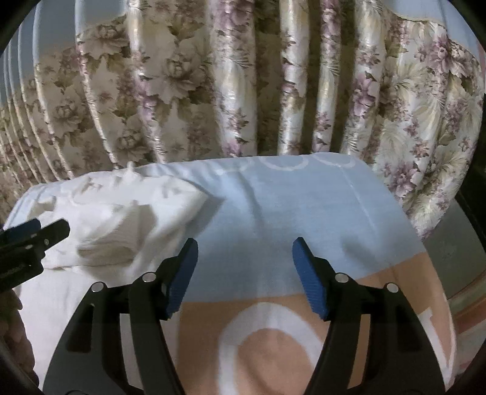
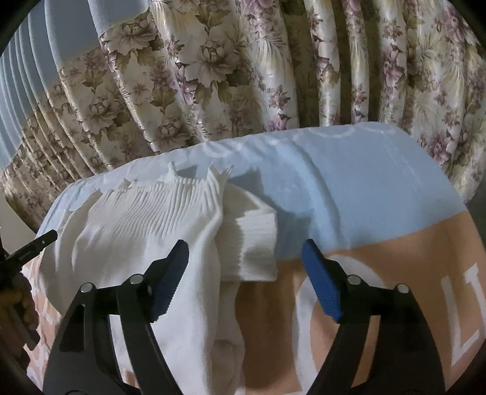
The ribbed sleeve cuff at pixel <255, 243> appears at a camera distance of 0.15 m.
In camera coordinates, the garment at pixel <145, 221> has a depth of 0.23 m.
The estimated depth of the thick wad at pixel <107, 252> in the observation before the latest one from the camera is 0.17 m.
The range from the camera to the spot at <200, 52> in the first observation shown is 0.37 m.
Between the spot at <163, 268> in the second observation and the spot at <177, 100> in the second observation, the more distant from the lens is the spot at <177, 100> in the second observation.
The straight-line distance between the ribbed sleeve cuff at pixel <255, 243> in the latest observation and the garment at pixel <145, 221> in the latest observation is 0.17 m.
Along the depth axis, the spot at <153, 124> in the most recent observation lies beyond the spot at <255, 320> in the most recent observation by 0.40 m.
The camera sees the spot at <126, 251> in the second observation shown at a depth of 0.20 m.
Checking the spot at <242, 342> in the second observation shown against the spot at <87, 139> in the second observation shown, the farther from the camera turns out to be the spot at <87, 139> in the second observation shown.
